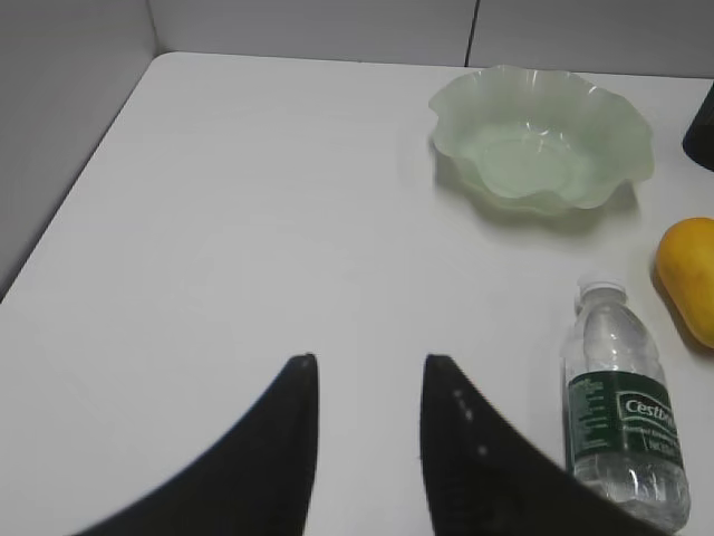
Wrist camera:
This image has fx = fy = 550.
To approach the mango from its side facing toward the gripper, should you come in from the left or right, in the camera's view? Answer in JSON.

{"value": "left"}

Reading the photo row by row from the top, which of the bottle at pixel [626, 452] or the mango would you reach first? Answer in JSON.

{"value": "the mango"}

